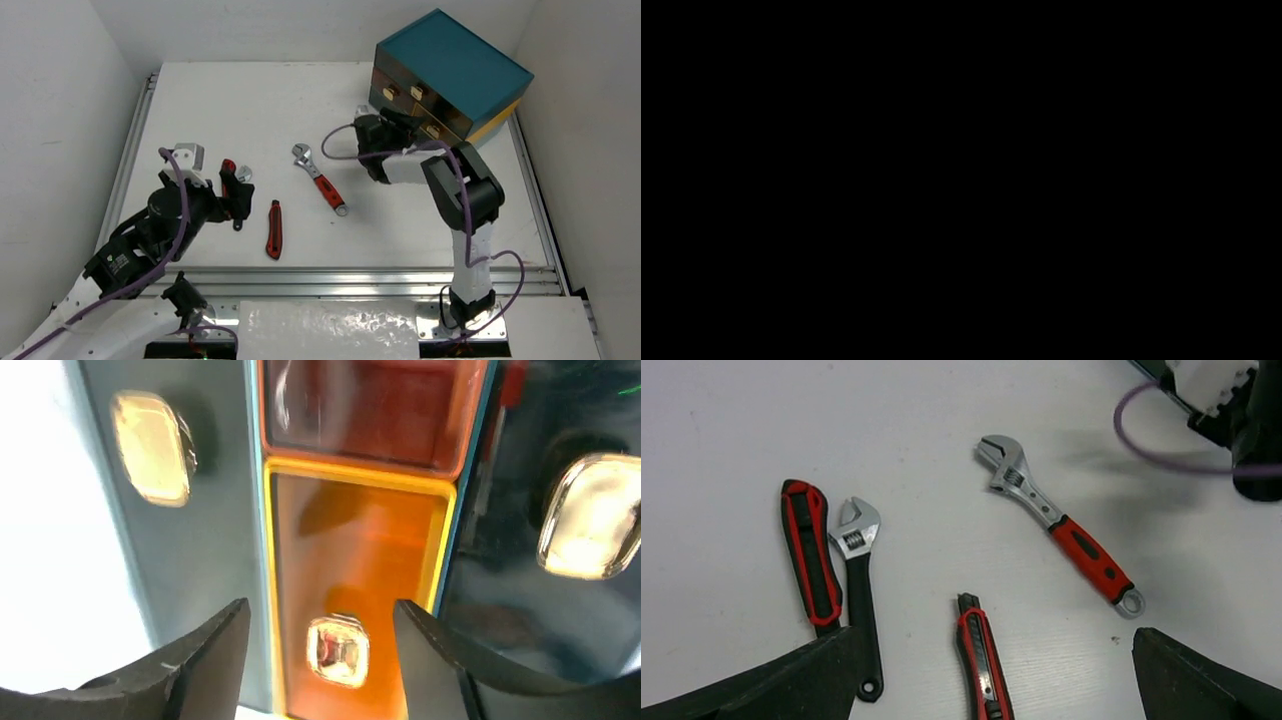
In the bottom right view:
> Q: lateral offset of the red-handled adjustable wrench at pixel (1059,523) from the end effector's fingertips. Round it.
Right 5 centimeters
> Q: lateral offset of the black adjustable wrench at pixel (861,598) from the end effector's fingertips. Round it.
Left 13 centimeters
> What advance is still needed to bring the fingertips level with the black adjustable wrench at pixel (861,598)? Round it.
16 centimeters
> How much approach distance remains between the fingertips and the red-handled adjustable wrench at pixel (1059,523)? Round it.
27 centimeters
